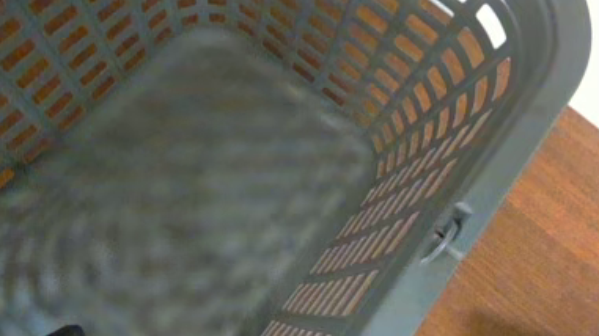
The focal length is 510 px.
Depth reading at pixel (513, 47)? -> It's roughly 279 mm from the lens.
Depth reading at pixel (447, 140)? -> It's roughly 323 mm from the lens.
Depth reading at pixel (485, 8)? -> It's roughly 315 mm from the lens.
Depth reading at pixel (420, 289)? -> It's roughly 204 mm from the lens.
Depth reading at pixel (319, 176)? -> It's roughly 472 mm from the lens.
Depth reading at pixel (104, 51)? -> It's roughly 422 mm from the lens.
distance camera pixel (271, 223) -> 454 mm from the camera.
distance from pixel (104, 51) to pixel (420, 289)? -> Approximately 331 mm.
